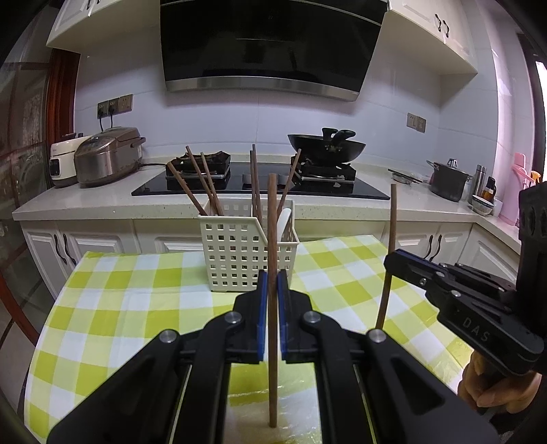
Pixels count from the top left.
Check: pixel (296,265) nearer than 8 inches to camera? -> no
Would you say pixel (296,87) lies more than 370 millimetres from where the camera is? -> yes
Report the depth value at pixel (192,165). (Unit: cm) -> The depth is 65.3 centimetres.
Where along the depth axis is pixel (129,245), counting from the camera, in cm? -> Its depth is about 52.4 centimetres.
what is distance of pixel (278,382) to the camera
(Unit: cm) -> 20.8 centimetres, roughly.
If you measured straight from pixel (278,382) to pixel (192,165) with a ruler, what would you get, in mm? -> Estimated: 656 millimetres.
